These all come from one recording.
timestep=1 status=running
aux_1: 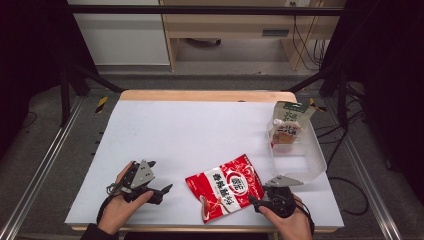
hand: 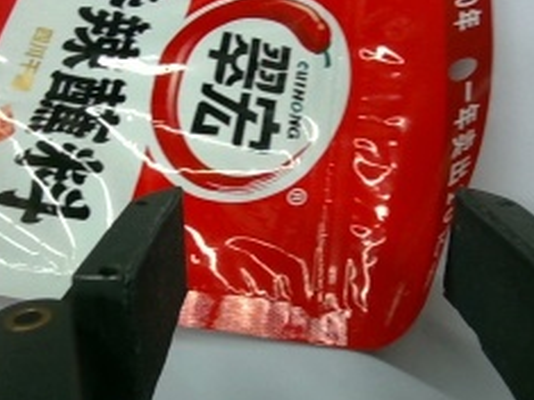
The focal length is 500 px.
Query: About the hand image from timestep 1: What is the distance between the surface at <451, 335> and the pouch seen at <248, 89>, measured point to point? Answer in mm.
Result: 91
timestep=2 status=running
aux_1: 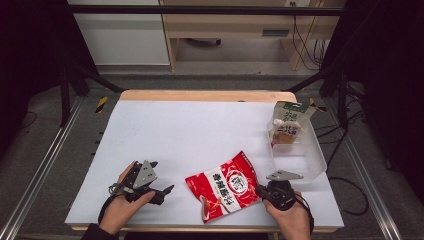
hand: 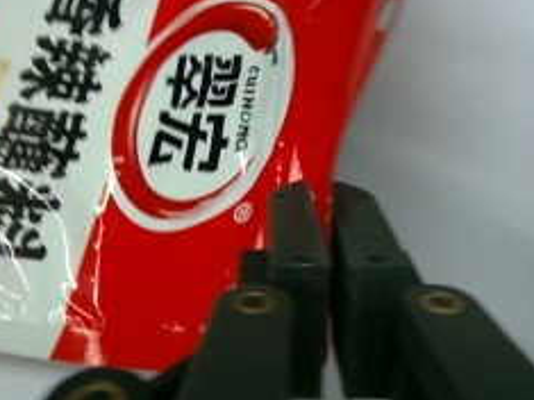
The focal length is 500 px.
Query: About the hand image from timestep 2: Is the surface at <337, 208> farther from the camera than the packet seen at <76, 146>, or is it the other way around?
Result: packet seen at <76, 146>
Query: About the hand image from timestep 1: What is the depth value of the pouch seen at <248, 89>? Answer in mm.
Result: 155
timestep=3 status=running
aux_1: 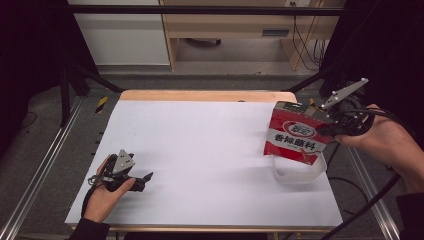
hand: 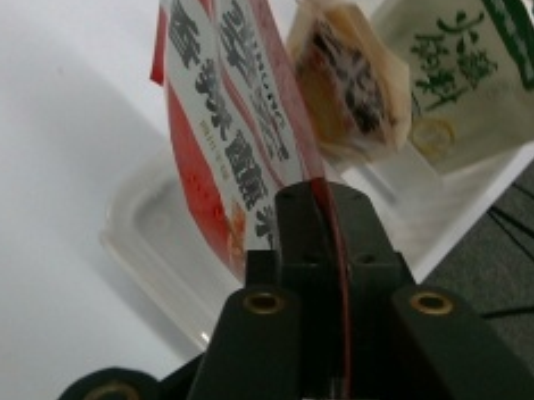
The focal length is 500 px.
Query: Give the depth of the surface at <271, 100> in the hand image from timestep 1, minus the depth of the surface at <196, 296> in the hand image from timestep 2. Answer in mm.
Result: 23
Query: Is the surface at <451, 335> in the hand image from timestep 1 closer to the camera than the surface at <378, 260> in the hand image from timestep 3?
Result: No
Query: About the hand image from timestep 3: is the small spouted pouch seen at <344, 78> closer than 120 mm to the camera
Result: No
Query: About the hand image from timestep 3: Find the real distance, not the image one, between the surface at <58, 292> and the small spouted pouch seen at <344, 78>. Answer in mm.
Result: 218
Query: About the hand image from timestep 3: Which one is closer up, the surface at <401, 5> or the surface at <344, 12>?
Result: surface at <344, 12>
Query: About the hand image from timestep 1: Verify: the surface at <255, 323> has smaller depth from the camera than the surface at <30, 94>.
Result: Yes
